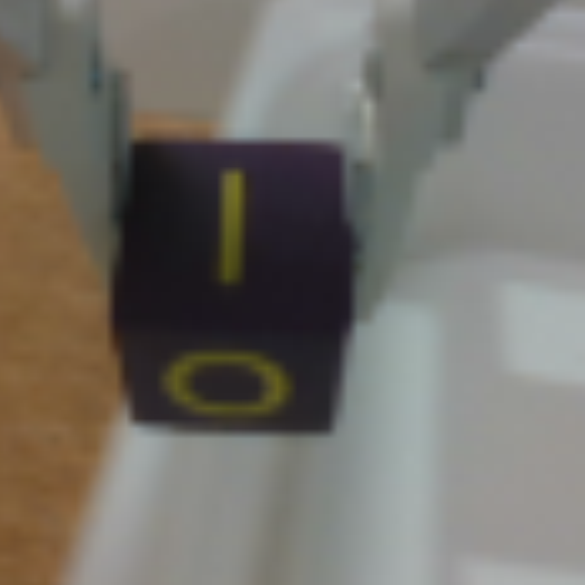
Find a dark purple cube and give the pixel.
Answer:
(226, 297)

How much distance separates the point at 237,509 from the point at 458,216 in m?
0.18

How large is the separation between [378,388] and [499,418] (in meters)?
0.04

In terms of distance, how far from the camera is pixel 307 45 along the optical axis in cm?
35.7

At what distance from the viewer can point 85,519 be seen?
0.34m

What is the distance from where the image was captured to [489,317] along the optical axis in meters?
0.41

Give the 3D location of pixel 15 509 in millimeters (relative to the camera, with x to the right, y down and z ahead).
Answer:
(-87, 68, 335)

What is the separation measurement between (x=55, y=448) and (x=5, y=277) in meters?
0.09

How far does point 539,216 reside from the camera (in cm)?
41.2

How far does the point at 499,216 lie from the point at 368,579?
160mm

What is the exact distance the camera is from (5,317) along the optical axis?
0.39 metres

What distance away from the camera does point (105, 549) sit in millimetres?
206

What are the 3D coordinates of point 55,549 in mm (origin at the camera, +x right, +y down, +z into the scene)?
(-72, 78, 326)

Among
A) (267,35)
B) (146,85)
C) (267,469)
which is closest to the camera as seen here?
(267,469)

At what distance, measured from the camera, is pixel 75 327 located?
0.39m

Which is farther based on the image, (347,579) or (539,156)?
(539,156)

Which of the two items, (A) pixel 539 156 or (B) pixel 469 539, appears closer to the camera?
(B) pixel 469 539

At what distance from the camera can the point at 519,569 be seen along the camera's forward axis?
327 mm
